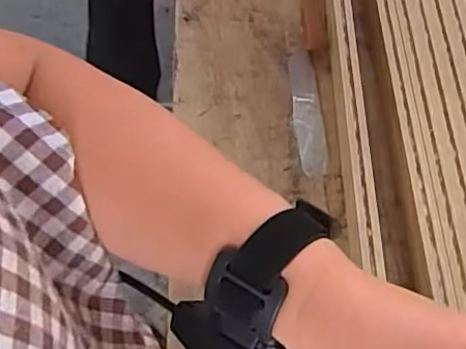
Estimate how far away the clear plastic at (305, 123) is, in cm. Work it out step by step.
Opposite edges: (295, 53), (317, 177)
Real size ≈ 12.0 cm
Apparent size = √((317 − 295)² + (177 − 53)²) = 126 px
Focal length ≈ 580 px
Distance = focal length × real size ÷ apparent size = 580 × 12.0 ÷ 126 = 55.2 cm
